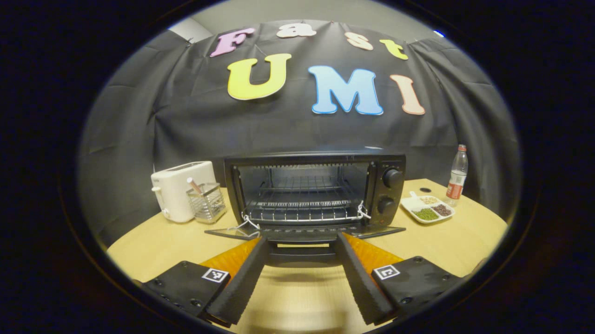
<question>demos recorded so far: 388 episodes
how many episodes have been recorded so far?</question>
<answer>388 episodes have been recorded so far.</answer>
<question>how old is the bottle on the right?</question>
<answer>can't tell from the photo</answer>
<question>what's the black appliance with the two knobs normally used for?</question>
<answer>It's normally used for toasting, baking or reheating food.</answer>
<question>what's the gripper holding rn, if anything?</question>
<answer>nothing, jaws are open</answer>
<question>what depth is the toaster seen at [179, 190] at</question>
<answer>12.4 inches</answer>
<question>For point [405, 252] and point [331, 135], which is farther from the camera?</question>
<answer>point [331, 135]</answer>
